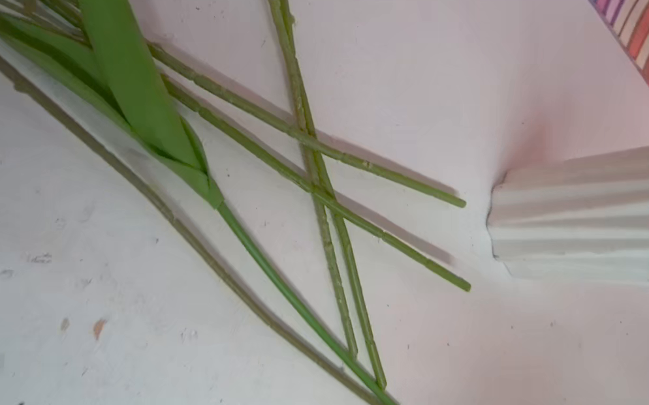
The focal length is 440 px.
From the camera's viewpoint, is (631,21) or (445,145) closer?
(445,145)

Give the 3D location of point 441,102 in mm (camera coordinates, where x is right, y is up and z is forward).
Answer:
(84, 66, 308)

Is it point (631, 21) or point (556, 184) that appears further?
point (631, 21)

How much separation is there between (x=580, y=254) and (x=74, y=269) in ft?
0.91

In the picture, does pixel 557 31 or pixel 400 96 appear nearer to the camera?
pixel 400 96

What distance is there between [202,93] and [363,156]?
3.91 inches

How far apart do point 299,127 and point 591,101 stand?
0.33 meters

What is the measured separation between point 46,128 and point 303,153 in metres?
0.12

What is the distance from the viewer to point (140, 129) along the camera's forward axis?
19.4 centimetres

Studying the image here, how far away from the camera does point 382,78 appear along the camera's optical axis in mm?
283

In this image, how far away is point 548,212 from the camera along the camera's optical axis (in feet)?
0.92

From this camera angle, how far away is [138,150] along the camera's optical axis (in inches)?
8.18

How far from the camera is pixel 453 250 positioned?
0.30m

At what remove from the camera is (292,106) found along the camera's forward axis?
0.25 metres

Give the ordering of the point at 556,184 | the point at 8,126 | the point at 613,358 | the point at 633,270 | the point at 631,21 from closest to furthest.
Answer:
the point at 8,126 < the point at 633,270 < the point at 556,184 < the point at 613,358 < the point at 631,21

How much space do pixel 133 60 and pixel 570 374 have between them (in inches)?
15.54

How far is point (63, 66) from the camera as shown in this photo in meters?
0.19

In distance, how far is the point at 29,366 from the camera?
18.1cm

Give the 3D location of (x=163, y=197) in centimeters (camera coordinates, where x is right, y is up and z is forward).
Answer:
(-7.4, 0.2, 21.2)

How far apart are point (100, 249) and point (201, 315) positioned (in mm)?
52

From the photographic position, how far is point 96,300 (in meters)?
0.20

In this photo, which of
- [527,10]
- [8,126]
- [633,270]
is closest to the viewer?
[8,126]

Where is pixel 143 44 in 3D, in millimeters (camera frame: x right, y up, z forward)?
(-73, 61, 190)
